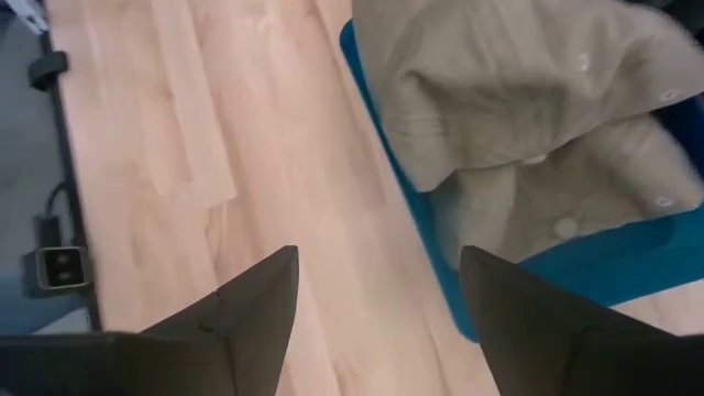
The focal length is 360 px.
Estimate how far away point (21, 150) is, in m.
0.434
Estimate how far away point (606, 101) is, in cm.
20.5
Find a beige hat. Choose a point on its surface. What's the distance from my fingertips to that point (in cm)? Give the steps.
Where the fingertips would meet: pixel (384, 261), depth ≈ 10.9 cm
Beige hat: pixel (529, 120), depth ≈ 21.3 cm
Forward = object depth − fingertip depth = 21.3 − 10.9 = 10.4 cm
Right of the fingertips ≈ 9.8 cm
Down from the fingertips ≈ -6.7 cm
Straight-line distance = √(forward² + right² + down²) = √(10.4² + 9.8² + (-6.7)²) = 15.8 cm
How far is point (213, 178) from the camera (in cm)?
36.9
